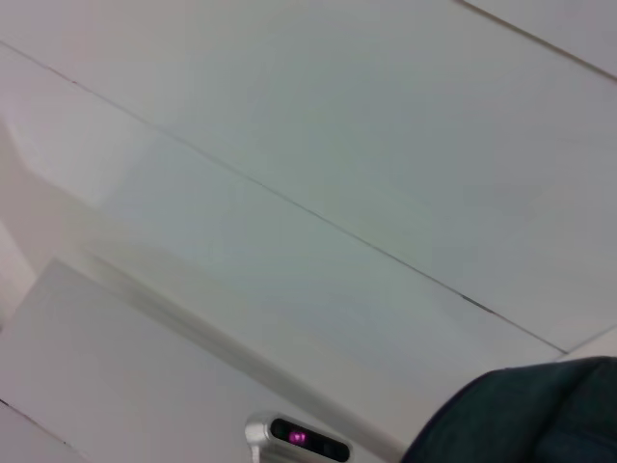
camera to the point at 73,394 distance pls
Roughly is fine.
132 cm

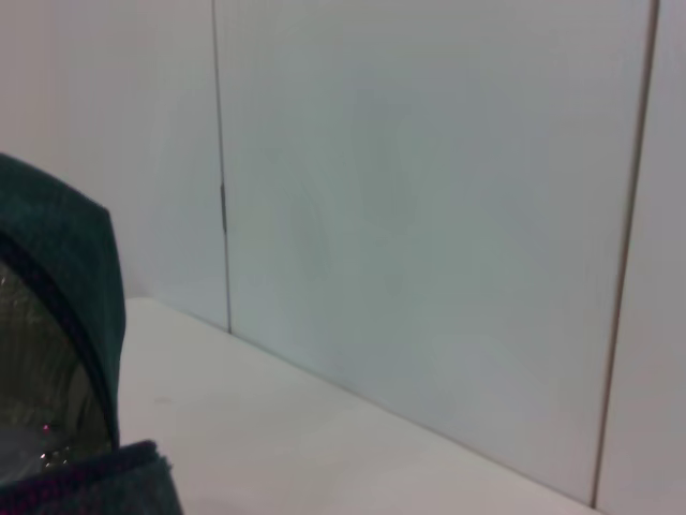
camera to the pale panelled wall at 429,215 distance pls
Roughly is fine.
41 cm

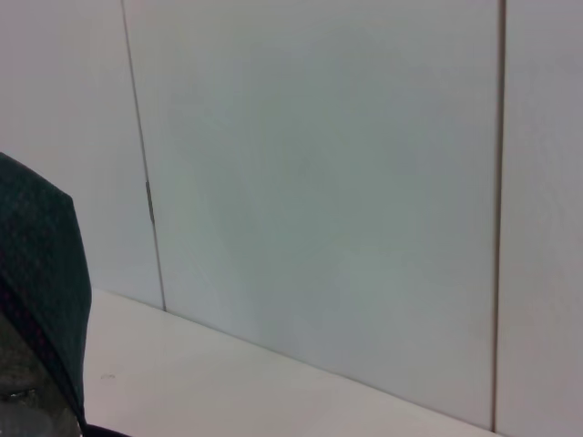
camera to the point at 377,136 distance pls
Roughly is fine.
37 cm

